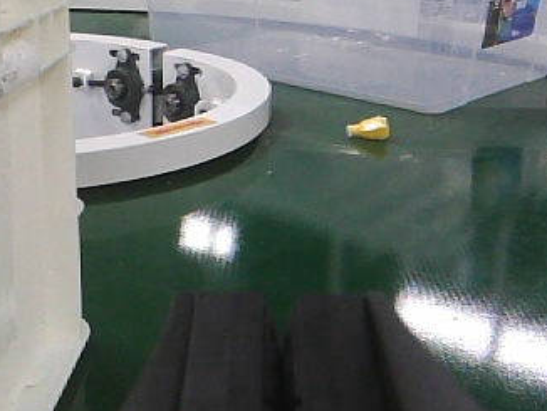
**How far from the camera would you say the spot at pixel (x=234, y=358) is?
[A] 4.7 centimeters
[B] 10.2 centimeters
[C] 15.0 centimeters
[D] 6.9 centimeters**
[B] 10.2 centimeters

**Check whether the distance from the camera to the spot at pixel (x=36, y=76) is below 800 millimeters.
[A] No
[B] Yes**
[B] Yes

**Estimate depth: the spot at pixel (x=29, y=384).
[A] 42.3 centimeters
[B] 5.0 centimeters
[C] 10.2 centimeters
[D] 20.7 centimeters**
[A] 42.3 centimeters

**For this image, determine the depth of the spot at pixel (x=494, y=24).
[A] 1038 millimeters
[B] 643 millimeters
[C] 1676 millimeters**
[A] 1038 millimeters

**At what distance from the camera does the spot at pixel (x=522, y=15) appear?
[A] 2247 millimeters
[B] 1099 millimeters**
[B] 1099 millimeters

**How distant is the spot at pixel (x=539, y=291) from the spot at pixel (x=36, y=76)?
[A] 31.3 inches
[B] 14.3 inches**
[B] 14.3 inches

